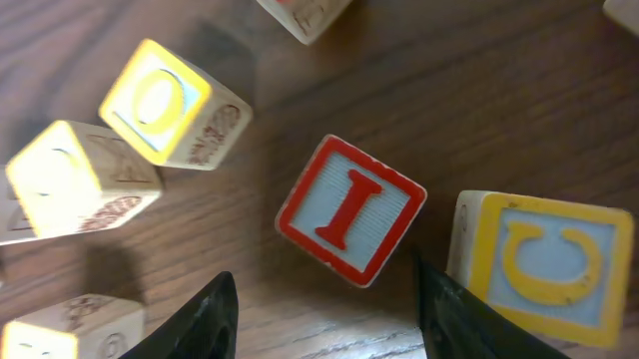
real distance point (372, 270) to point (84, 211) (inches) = 3.7
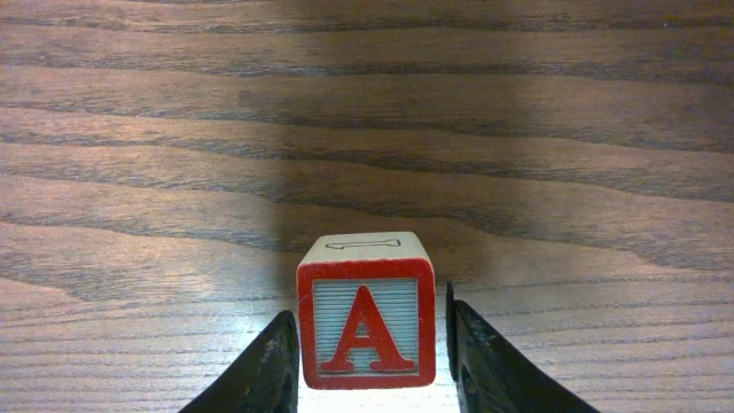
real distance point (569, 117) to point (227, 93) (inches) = 3.8
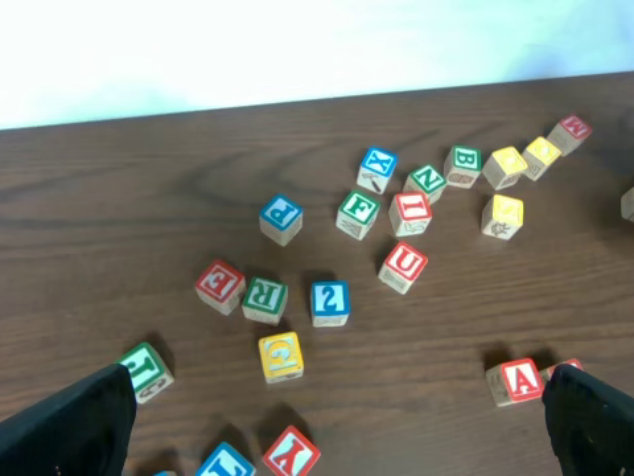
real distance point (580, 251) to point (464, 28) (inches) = 10.5
